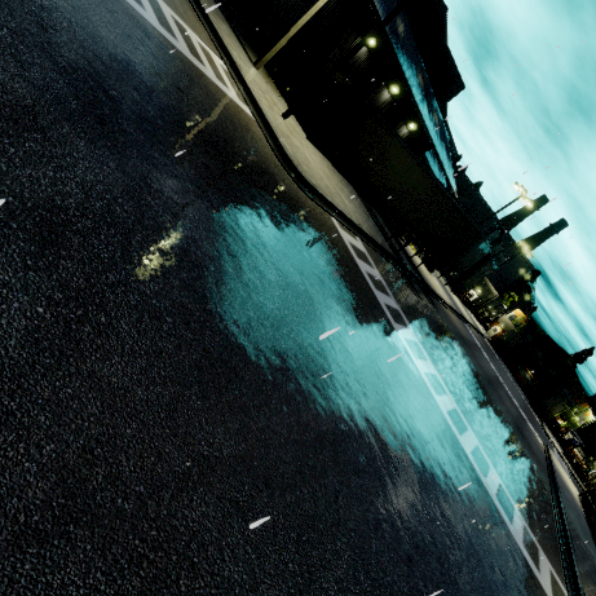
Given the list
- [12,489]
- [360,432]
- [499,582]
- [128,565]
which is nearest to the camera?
[12,489]

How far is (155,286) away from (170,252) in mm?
772

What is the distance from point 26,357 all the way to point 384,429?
20.3ft

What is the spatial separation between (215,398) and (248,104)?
12633 mm

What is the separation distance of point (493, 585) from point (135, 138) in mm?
10080

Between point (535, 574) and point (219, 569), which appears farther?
point (535, 574)

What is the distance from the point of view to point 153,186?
5976 mm

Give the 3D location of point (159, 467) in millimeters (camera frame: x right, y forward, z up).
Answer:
(-1109, 3274, -1371)

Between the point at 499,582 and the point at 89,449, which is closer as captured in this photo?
the point at 89,449

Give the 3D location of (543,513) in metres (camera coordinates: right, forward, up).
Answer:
(10.69, 16.67, -9.39)

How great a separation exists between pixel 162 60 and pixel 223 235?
5.33 meters

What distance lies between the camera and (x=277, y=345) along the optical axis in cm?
613

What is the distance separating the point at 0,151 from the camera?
405 centimetres

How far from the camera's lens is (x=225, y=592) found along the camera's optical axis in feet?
9.93

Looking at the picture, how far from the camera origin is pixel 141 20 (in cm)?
1021

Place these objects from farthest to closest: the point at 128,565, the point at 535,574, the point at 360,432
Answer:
1. the point at 535,574
2. the point at 360,432
3. the point at 128,565

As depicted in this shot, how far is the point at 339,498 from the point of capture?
16.5ft

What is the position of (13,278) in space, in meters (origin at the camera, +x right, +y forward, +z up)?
(-2.18, 3.32, 0.13)

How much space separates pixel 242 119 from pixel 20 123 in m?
8.99

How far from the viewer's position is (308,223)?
1208 centimetres

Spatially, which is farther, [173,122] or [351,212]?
[351,212]

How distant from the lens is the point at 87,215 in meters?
4.48

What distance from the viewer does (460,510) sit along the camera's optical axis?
8425 mm
